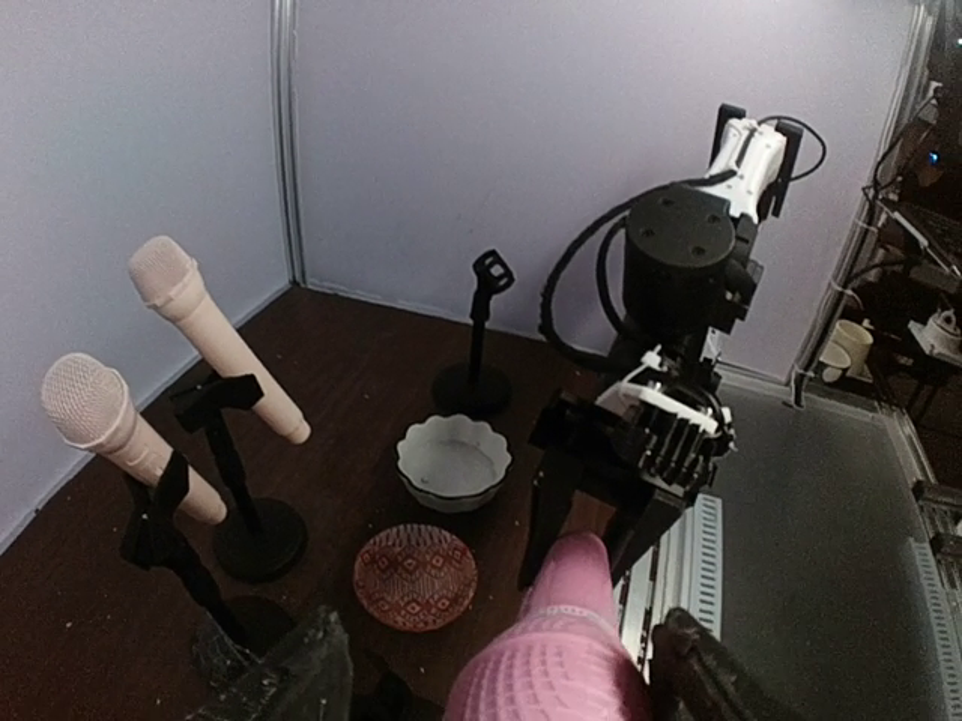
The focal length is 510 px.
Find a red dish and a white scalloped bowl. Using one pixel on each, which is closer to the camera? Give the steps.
Red dish: at (415, 571), depth ≈ 49.0 cm
White scalloped bowl: at (453, 458), depth ≈ 62.7 cm
Compare the depths: 49.0 < 62.7
Closer: red dish
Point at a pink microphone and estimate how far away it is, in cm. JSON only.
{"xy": [166, 274], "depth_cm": 29.2}
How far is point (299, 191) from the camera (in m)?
0.93
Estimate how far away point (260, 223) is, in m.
0.88
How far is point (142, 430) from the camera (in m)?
0.25
